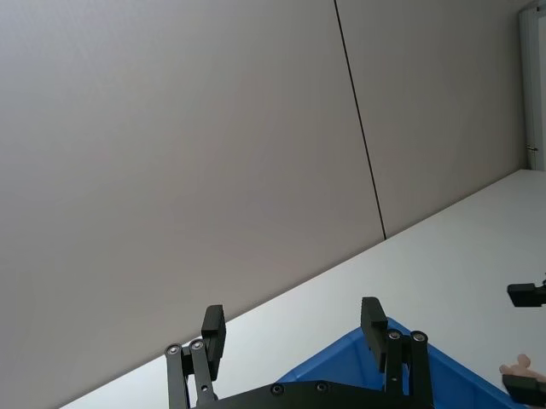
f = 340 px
Is the surface at column 452, row 26 or the surface at column 334, row 367 the nearer one?
Answer:
the surface at column 334, row 367
Is the surface at column 251, row 58 or the surface at column 33, row 57 the nearer one?
Answer:
the surface at column 33, row 57
Is the surface at column 270, row 83 or the surface at column 383, row 99 the nearer one?
Answer:
the surface at column 270, row 83
What's the z-distance of the surface at column 271, row 66 from the camera? A rough figure will do.
Answer:
54 cm
Measure how far the surface at column 334, row 367 and the surface at column 271, row 66 are from each other. A rough figure will do.
Answer:
44 cm
Could you tell me how far apart the surface at column 33, row 57 and the surface at column 251, row 58 really are? A rough figure will do.
Answer:
29 cm
Measure the surface at column 452, row 26 to the surface at column 270, row 83, straight line. A rough figure will do.
Answer:
41 cm
